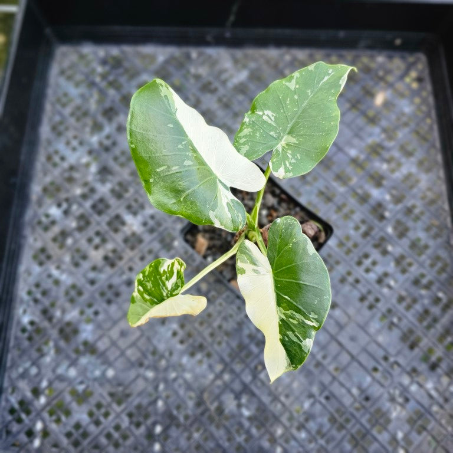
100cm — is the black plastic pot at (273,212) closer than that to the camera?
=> Yes
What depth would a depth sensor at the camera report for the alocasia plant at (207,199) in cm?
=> 51.6cm
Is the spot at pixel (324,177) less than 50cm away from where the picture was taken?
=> No
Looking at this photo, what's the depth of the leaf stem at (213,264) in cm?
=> 54.3cm
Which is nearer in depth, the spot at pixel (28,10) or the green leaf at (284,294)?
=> The green leaf at (284,294)
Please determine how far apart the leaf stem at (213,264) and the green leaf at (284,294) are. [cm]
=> 6.8cm
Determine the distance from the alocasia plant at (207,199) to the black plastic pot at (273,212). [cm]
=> 14.4cm
